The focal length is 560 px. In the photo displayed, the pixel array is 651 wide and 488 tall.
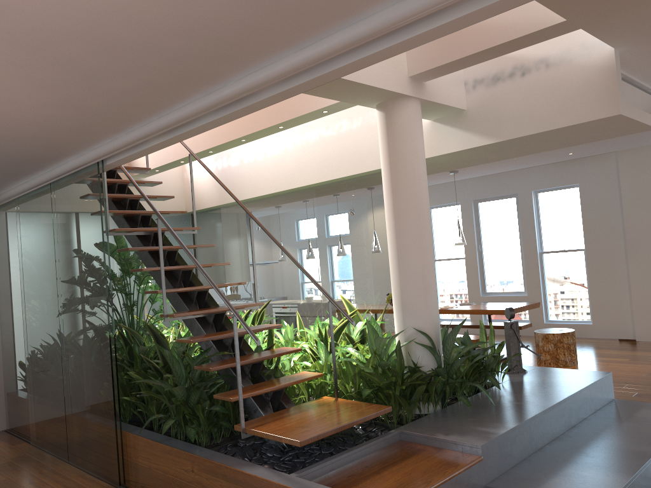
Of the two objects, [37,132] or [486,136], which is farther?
[486,136]

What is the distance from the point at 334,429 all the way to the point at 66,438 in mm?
2649

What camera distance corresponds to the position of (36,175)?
4.59m

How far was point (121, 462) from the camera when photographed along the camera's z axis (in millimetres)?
3950

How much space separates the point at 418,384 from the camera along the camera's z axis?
3843mm

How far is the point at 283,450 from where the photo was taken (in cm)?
338

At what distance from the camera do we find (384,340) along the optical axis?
3.82 m

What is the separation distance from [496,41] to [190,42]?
6.89 feet

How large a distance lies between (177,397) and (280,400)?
66 cm

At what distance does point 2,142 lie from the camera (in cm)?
347

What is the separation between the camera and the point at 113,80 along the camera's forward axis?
2544 mm

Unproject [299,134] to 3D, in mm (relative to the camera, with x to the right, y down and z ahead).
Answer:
(-276, -1149, 5906)

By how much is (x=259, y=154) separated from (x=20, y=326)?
3.00 m

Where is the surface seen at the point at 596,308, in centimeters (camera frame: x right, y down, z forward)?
(404, 96, 840)

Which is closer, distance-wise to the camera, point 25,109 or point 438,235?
point 25,109

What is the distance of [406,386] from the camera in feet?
12.4

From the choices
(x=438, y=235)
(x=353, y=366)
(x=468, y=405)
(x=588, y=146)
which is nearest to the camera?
(x=468, y=405)

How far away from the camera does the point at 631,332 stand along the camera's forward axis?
8.08 meters

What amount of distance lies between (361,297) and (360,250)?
1.55 feet

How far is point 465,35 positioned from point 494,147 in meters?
1.15

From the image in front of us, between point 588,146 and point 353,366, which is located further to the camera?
point 588,146

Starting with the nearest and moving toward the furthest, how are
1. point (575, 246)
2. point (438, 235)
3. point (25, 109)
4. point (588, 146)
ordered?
1. point (25, 109)
2. point (588, 146)
3. point (575, 246)
4. point (438, 235)

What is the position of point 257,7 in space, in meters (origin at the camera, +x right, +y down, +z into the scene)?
(-0.23, -0.82, 1.95)
